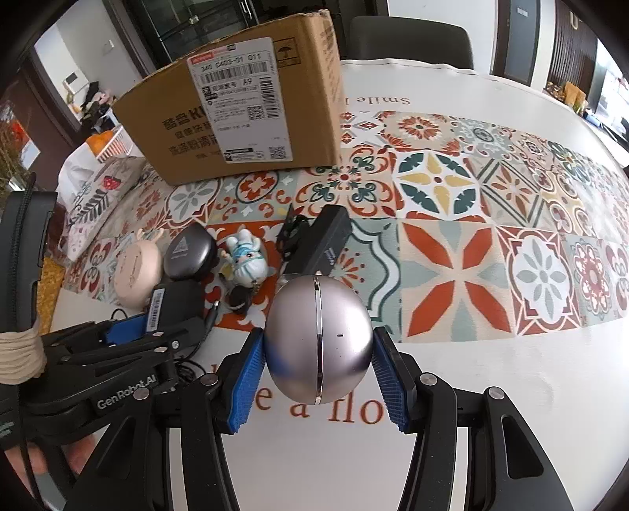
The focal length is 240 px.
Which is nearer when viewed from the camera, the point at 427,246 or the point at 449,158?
the point at 427,246

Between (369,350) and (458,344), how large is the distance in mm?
84

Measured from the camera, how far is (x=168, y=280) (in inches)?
7.75

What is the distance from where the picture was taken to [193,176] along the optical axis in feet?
0.83

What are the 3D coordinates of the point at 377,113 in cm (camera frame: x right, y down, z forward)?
(8.0, -21.3, 27.1)

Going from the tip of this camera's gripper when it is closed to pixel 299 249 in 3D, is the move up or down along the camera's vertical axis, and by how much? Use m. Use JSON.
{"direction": "up", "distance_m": 0.051}

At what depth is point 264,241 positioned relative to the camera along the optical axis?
20.6cm

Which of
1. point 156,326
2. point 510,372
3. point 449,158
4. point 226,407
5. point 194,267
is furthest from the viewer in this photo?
point 449,158

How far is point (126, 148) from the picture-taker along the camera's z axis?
40.7 cm

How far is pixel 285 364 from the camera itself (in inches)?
3.84

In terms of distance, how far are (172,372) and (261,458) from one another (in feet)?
0.31

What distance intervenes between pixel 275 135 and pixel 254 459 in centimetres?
26.7

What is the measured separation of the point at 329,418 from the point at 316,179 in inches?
8.22

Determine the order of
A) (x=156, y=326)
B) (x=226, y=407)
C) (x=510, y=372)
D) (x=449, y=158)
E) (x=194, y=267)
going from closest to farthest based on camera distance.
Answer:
(x=226, y=407) → (x=510, y=372) → (x=156, y=326) → (x=194, y=267) → (x=449, y=158)

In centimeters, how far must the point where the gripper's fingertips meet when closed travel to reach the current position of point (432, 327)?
8.0

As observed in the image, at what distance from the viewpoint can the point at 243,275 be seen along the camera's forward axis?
0.550 feet

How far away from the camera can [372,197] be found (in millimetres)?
206

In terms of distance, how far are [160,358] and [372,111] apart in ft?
1.15

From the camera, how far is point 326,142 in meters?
0.20

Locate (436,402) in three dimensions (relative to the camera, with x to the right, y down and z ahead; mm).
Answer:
(36, 40, 60)

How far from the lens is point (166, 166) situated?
9.31 inches

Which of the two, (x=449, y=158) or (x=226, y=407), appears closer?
(x=226, y=407)

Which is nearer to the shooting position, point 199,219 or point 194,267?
point 194,267

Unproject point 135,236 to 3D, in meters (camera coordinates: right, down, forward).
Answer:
(-0.246, -0.046, 0.256)

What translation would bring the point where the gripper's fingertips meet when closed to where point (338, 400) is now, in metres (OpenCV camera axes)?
(0.012, 0.048, 0.012)

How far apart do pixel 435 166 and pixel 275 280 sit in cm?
19.4

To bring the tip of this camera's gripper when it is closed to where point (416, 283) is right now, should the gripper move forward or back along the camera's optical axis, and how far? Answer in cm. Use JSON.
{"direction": "forward", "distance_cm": 3.6}
